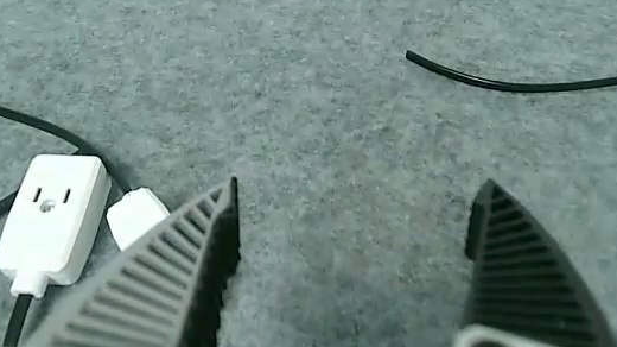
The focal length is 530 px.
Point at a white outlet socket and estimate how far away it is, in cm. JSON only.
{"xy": [53, 214], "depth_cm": 21.0}
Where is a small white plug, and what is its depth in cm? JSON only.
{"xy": [135, 214], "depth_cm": 19.9}
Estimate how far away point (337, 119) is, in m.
0.269
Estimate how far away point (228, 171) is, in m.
0.247
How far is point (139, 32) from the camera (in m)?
0.315
